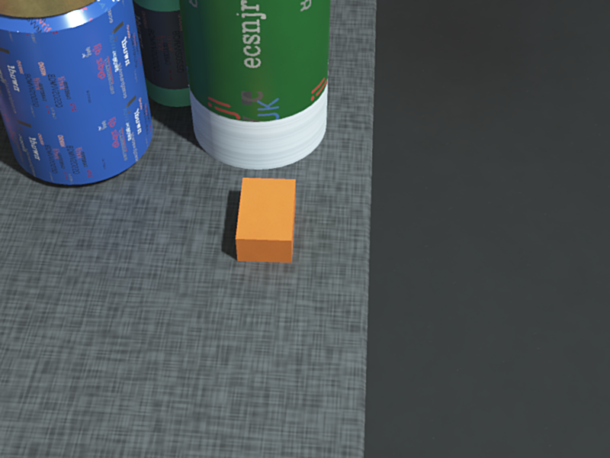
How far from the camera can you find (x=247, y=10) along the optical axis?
48.1cm

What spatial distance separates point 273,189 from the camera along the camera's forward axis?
1.746 ft

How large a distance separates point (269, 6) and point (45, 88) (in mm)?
131

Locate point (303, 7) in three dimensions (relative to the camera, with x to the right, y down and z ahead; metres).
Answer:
(-0.001, -0.121, 0.492)

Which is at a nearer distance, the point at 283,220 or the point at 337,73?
the point at 283,220

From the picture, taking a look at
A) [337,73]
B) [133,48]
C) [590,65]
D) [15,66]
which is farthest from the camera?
[590,65]

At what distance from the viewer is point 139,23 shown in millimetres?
569

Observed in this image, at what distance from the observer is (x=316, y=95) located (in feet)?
1.809

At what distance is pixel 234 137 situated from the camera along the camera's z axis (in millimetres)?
553

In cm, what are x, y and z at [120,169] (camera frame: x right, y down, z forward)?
(-11.4, -3.7, 55.8)

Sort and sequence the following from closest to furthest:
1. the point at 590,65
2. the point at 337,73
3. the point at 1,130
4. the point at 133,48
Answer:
the point at 133,48 → the point at 1,130 → the point at 337,73 → the point at 590,65

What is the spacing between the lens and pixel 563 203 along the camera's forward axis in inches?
57.97

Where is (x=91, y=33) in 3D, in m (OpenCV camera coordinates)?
(-0.114, -0.104, 0.481)

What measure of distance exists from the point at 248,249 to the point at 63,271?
10.6 centimetres

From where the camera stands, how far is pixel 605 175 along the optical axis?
1515mm

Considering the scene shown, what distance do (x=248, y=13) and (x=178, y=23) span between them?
9.2 cm

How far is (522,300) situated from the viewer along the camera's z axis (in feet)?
4.401

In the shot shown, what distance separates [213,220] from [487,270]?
0.903 metres

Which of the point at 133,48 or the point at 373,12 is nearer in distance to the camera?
the point at 133,48

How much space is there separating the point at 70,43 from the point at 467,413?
88.3cm

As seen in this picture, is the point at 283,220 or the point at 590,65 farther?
the point at 590,65

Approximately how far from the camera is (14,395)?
0.462 metres
